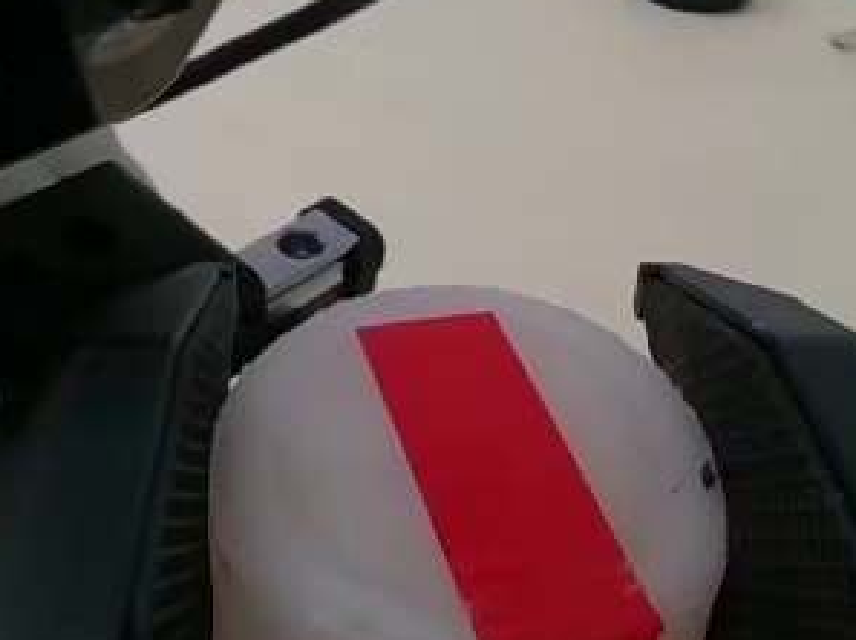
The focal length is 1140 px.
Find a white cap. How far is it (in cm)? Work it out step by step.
Position in the image: (468, 526)
Edge pixels: (214, 570), (721, 570)
Span in the image = 721 - 214 = 507 px
True span ≈ 3.4 cm
Distance = focal length × true span / span in the image = 1140 × 3.4 / 507 = 7.6 cm
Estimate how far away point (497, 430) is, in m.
0.083
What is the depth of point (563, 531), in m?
0.077
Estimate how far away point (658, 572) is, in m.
0.075
